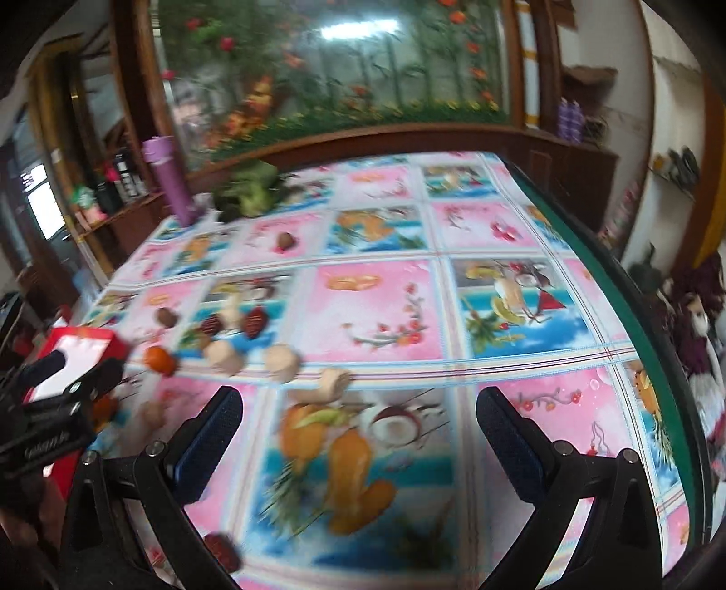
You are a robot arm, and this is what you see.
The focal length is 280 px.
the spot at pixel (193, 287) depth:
12.9 in
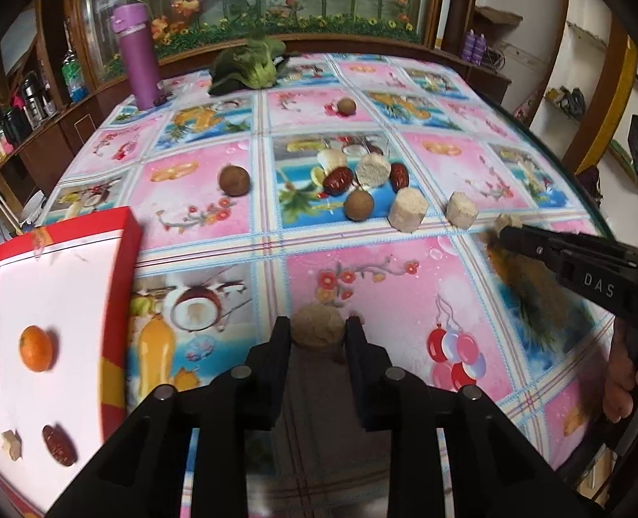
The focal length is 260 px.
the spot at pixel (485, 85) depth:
39.7 in
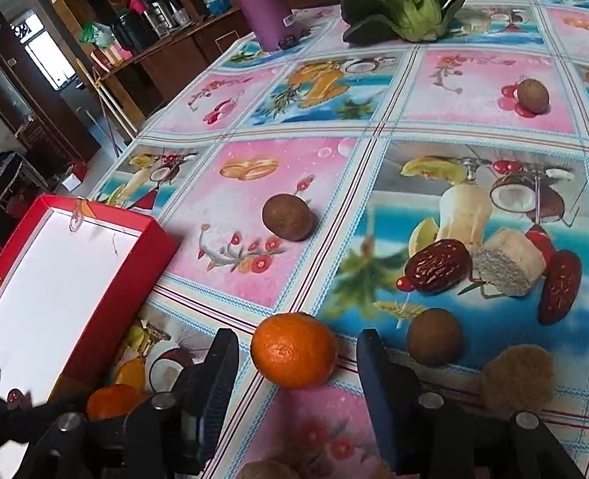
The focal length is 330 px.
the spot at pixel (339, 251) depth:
6.4 in
